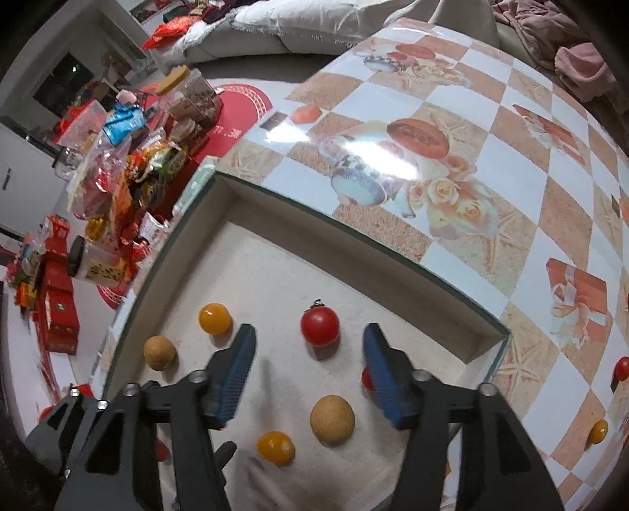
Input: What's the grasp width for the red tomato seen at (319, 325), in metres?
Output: That'd be about 0.022 metres.
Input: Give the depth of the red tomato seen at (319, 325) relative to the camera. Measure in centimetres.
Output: I'd estimate 12.1 centimetres.
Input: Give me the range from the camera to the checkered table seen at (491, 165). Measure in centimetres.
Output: Approximately 13.4 centimetres.
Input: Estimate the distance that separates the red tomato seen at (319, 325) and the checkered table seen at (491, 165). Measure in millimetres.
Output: They're about 174 millimetres apart.
